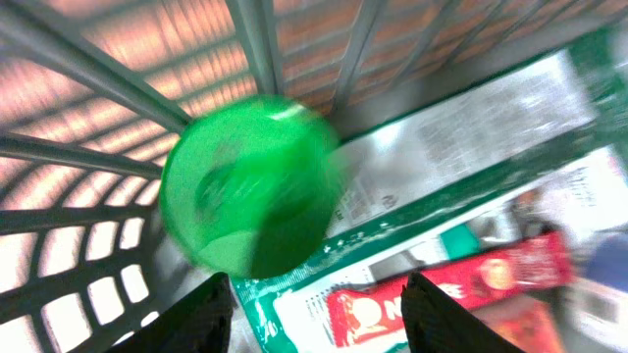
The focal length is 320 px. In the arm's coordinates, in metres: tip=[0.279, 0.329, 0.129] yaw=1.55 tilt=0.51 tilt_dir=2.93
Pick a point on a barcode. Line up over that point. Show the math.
Barcode: at (601, 308)
Where the gripper would land: (307, 270)
Error right in the image ~ 0.177 m
Error up in the image ~ -0.038 m
Image right, in the arm's axes = (cos(yaw), sin(yaw)) = (cos(1.55), sin(1.55)) = (0.021, 1.000)
Image up, in the arm's axes = (-sin(yaw), cos(yaw)) = (-1.000, 0.021)
Move = error right * image right + error up * image up = 0.177 * (0.021, 1.000) + (-0.038) * (-1.000, 0.021) = (0.042, 0.176) m
New position = tip + move = (0.279, 0.329) + (0.042, 0.176) = (0.321, 0.505) m
Distance to move = sqrt(0.042**2 + 0.176**2) = 0.181 m
Already lined up (within 0.02 m)? 0.181 >= 0.02, so no
